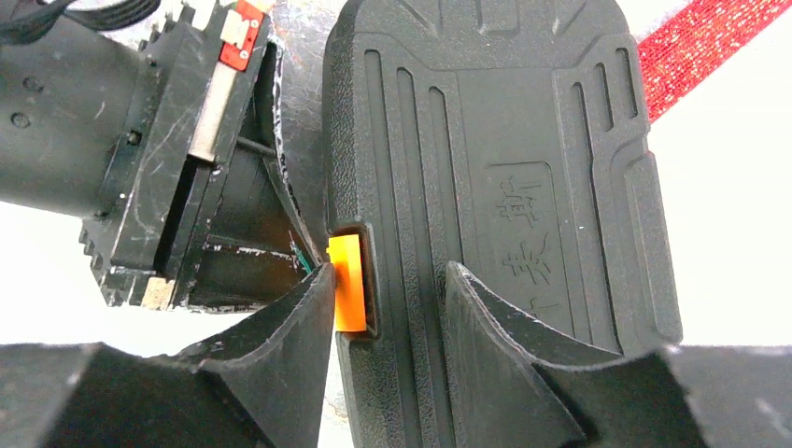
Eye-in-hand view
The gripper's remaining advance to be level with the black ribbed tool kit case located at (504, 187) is 1.3 inches.
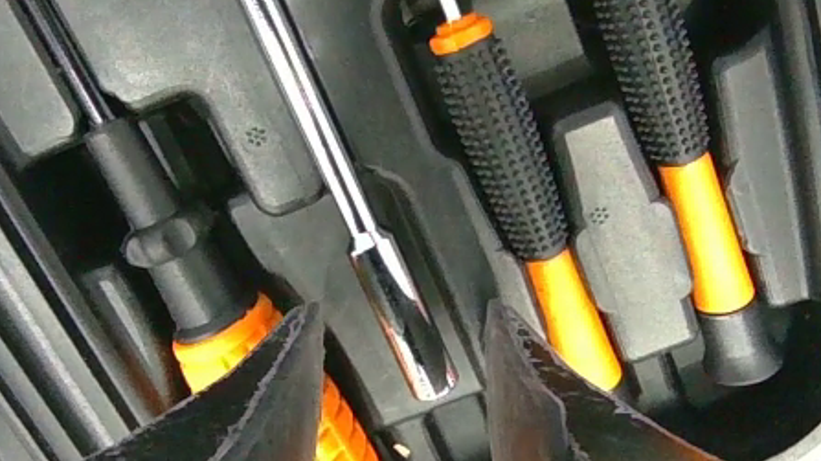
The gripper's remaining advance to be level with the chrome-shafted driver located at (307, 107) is 0.9 inches.
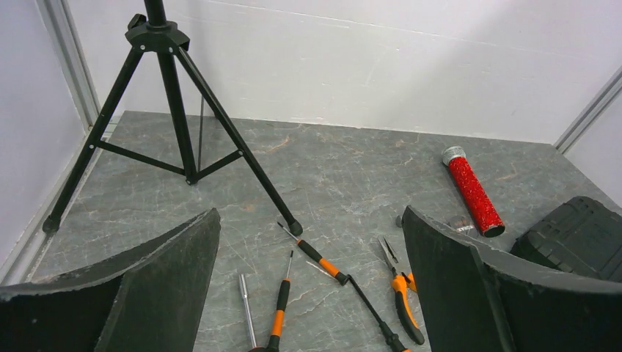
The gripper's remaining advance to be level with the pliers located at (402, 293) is 2.9 inches.
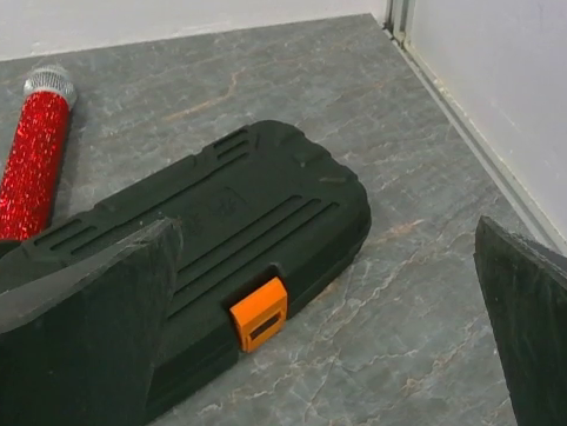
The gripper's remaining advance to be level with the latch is 2.0 inches.
